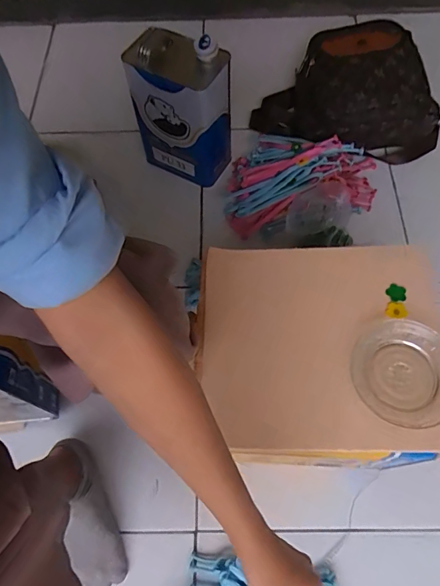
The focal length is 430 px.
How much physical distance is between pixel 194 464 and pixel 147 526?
1.263 ft

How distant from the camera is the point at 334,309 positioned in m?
0.50

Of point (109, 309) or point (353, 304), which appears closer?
point (109, 309)

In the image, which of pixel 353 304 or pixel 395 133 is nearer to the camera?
pixel 353 304

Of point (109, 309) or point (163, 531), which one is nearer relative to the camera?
point (109, 309)

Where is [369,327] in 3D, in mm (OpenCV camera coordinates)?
(168, 39, 483)

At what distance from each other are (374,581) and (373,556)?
0.03m

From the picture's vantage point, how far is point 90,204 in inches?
9.87

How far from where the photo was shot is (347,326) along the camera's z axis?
1.615 feet

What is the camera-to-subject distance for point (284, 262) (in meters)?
0.53

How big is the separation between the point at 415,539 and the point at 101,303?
1.961 ft

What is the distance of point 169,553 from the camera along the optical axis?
605 mm

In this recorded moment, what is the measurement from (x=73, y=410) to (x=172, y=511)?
0.22 m

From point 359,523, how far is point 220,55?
74.7cm

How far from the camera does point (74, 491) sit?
21.61 inches

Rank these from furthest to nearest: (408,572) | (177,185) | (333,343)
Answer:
(177,185)
(408,572)
(333,343)

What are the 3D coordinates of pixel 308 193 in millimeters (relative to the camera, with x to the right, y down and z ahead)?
(166, -187, 802)

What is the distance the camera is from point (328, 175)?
788 mm

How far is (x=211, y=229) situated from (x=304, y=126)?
0.921 ft

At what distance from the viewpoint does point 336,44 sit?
850mm

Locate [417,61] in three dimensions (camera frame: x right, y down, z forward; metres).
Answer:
(0.368, -0.431, 0.798)

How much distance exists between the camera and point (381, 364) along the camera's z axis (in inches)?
18.50

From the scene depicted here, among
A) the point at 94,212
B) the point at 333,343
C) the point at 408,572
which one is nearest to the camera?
the point at 94,212
